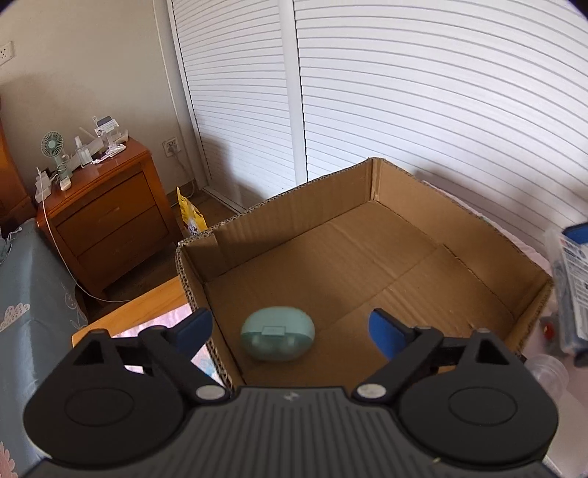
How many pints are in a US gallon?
Eight pints
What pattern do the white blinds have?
They have narrow horizontal lines running across them.
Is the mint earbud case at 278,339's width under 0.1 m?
yes
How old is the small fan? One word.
Unknown
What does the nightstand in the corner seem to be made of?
It seems to be made of reddish-brown wood.
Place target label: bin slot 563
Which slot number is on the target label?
The target label gives bin slot 563.
